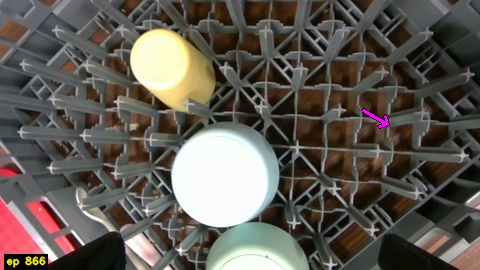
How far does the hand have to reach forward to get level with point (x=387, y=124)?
Around 235 mm
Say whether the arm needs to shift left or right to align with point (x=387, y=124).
Right
